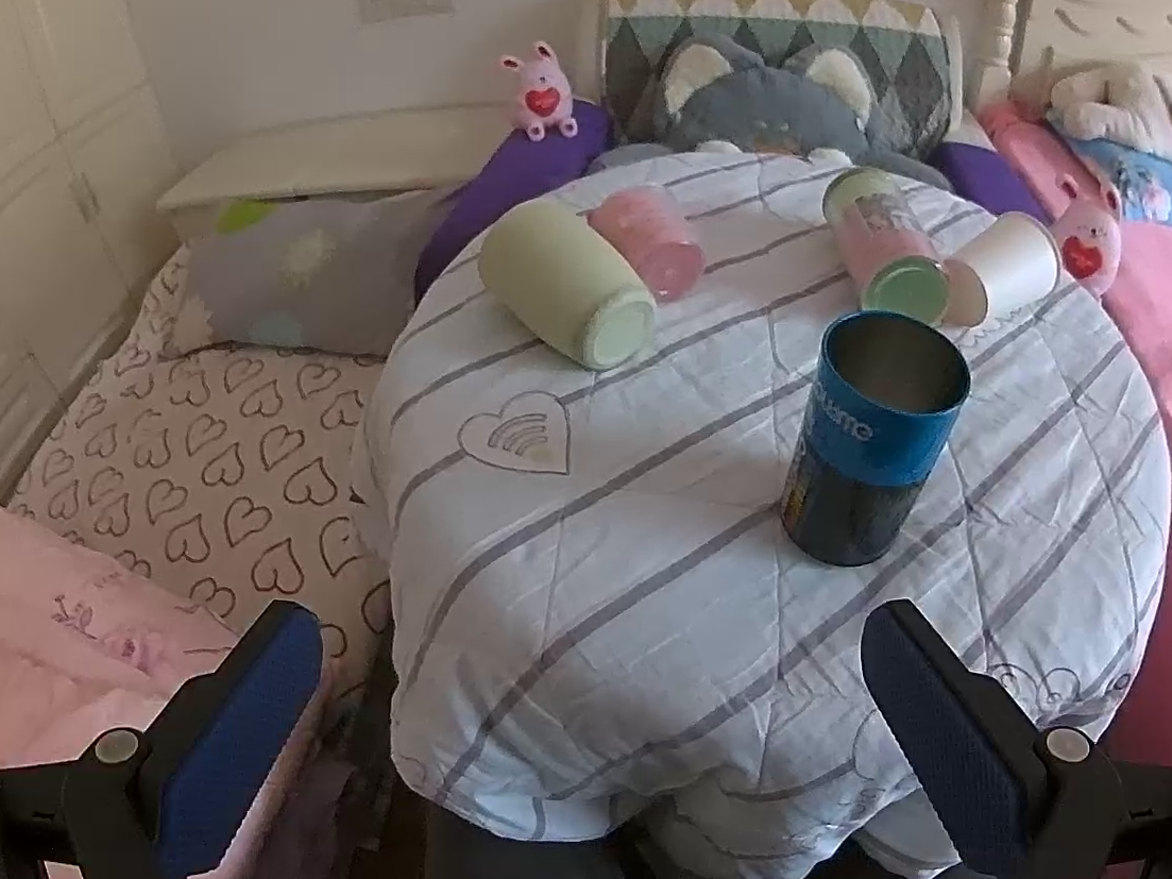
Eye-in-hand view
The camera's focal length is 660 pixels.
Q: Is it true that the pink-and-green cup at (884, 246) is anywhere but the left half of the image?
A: yes
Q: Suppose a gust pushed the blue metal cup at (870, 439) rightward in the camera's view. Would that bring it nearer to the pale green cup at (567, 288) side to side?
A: no
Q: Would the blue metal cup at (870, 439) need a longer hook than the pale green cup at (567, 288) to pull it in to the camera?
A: no
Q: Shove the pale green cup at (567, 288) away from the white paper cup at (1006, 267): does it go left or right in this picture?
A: left
